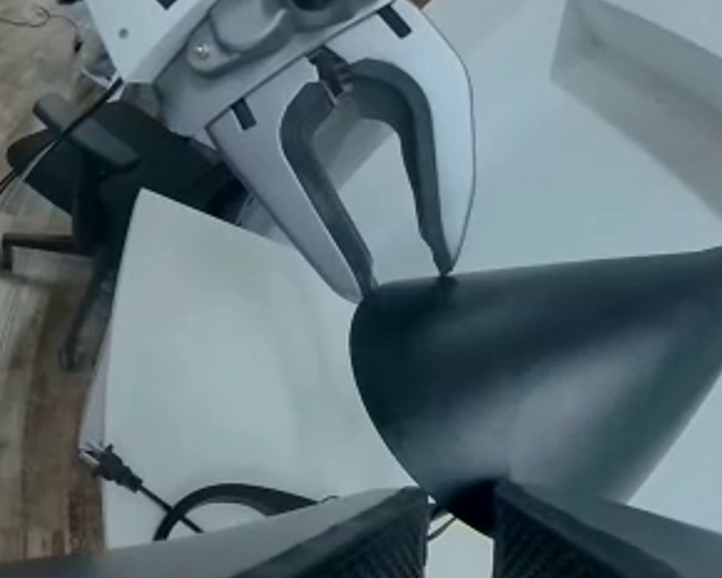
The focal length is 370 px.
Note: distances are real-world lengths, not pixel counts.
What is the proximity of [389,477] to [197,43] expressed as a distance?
48.4 cm

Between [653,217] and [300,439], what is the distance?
2.144ft

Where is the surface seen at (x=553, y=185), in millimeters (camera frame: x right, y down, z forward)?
(385, -219, 687)

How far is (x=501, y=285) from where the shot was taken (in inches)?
5.19

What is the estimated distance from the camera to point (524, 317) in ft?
0.397

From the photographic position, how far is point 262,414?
16.79 inches

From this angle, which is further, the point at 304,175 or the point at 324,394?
the point at 324,394

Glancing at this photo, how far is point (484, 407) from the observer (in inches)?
4.43

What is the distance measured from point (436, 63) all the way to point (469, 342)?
10.9 centimetres

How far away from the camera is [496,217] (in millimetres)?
774

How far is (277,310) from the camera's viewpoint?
56.1 centimetres

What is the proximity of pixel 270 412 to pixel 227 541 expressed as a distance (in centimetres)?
38.4

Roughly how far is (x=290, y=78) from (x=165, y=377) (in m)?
0.341

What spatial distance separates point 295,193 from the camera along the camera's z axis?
15.4cm

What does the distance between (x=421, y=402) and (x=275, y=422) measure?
0.354 meters

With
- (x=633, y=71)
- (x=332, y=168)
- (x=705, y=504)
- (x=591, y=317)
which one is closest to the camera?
(x=591, y=317)

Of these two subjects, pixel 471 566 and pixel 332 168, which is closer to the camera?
pixel 471 566

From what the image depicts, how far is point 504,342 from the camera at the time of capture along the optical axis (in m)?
0.118

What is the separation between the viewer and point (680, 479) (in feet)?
1.262

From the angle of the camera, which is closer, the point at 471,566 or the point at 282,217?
the point at 282,217

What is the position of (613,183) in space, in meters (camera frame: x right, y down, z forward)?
(0.463, -0.209, 0.589)

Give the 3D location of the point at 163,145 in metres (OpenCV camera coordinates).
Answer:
(-0.635, -0.440, 1.154)

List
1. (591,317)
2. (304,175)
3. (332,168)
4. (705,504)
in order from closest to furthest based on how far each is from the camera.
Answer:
(591,317) < (304,175) < (705,504) < (332,168)
